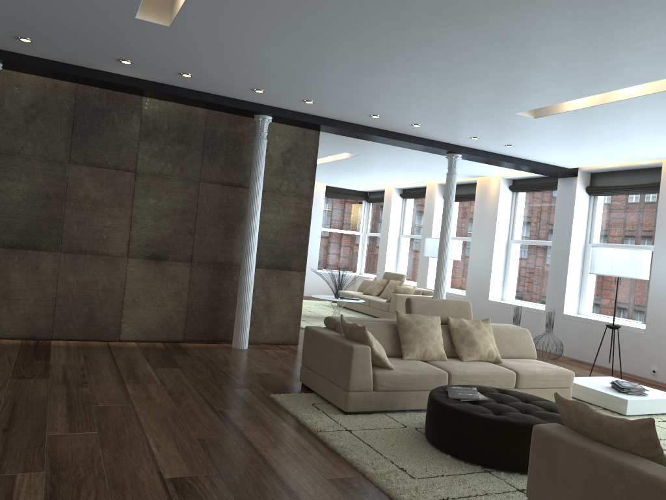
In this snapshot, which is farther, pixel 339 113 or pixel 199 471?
pixel 339 113

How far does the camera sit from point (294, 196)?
766cm

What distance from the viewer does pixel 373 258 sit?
1565cm

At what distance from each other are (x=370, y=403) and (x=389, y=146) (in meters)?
5.07

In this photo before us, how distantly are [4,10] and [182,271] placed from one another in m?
3.37

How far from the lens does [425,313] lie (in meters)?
5.80

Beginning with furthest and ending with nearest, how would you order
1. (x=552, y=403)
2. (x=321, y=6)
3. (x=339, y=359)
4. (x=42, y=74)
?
(x=42, y=74)
(x=339, y=359)
(x=552, y=403)
(x=321, y=6)

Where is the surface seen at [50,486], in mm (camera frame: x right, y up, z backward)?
(-1448, -1212, -2956)

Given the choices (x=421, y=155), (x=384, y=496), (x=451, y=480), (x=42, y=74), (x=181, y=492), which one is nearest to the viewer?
(x=181, y=492)

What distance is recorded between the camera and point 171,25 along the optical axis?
4.61 meters

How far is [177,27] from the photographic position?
15.2 ft

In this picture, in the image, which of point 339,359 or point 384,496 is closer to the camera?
point 384,496

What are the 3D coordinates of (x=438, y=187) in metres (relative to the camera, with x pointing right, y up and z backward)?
(2.32, 1.37, -12.76)

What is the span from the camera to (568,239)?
9.35m

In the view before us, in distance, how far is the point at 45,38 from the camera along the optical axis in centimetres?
528

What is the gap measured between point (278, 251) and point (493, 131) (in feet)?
10.3

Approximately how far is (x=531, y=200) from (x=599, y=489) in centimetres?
874

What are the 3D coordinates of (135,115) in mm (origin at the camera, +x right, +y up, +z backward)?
(-2312, 1573, -6756)

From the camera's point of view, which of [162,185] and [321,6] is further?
[162,185]

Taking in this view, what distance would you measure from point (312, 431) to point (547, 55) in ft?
11.0

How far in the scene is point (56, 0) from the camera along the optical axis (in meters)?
4.34

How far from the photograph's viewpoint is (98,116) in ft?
21.6

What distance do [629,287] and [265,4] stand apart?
23.4ft
